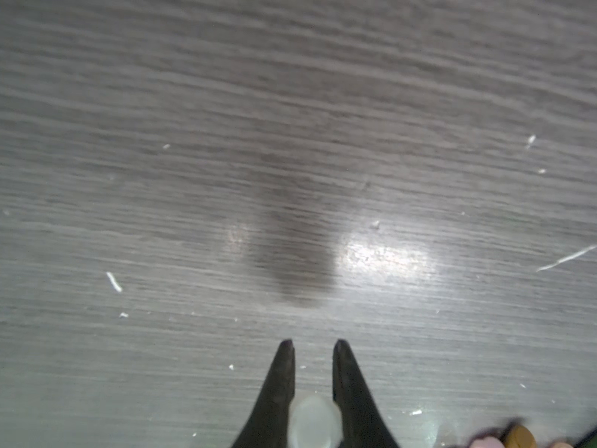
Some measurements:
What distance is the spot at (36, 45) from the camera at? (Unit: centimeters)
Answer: The estimated depth of the spot at (36, 45) from the camera is 6.9 centimeters.
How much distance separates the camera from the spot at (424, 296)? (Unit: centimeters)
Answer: From the lens, the spot at (424, 296) is about 10.8 centimeters away.
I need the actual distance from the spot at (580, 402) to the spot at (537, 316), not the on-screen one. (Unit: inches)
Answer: From the spot at (580, 402) to the spot at (537, 316) it is 3.6 inches.
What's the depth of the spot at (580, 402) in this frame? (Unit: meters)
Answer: The spot at (580, 402) sits 0.146 meters from the camera.
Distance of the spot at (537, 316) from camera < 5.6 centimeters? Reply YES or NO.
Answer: NO
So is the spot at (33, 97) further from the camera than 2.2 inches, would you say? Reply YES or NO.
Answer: YES
